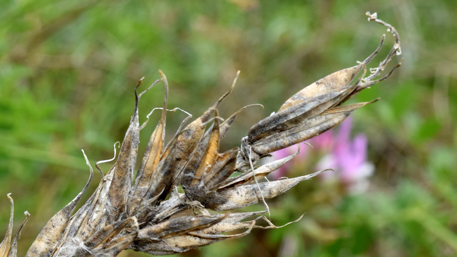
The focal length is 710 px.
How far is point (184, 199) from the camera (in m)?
0.10
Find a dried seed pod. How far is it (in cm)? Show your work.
Pixel: (126, 164)
Endpoints: (115, 220), (141, 79)
Apparent size = √((141 − 115)² + (220 − 79)²) = 143 px
Physical size ≈ 2.0 cm
Depth = focal length × physical size ÷ apparent size = 710 × 2.0 ÷ 143 = 9.9 cm
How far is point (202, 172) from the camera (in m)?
0.10
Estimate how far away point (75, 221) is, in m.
0.10
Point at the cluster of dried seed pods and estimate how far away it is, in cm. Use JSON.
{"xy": [149, 216], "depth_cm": 10.0}
